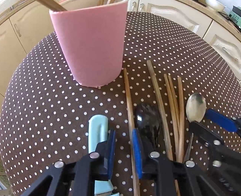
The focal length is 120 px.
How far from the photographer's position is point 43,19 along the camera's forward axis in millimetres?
693

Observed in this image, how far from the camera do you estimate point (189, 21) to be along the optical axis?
435mm

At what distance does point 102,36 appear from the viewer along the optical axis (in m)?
0.094

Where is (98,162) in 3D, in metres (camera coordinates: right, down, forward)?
(-0.015, 0.044, 0.071)

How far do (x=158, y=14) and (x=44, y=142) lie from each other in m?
0.716

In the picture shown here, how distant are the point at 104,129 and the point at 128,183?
68mm

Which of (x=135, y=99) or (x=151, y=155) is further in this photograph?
(x=135, y=99)

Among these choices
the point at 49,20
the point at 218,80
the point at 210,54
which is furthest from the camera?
the point at 49,20

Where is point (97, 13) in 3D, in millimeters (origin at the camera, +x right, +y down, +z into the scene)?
(-18, -66, 71)

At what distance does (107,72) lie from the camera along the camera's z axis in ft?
0.459

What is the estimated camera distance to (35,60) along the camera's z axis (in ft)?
0.588

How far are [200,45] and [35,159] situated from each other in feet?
1.384

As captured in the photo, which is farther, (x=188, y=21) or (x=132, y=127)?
(x=188, y=21)

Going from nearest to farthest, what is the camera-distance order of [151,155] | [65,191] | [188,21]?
[65,191], [151,155], [188,21]

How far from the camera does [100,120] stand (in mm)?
123

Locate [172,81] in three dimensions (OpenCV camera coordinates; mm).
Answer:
(81, -27, 169)

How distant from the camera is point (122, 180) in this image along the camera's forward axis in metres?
0.105

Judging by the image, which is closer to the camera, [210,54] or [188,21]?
[210,54]

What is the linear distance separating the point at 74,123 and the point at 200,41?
1.227 ft

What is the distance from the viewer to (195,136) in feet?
0.432

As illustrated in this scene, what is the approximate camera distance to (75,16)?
67mm

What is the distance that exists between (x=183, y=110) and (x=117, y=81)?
3.95 inches

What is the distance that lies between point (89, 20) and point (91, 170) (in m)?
0.107
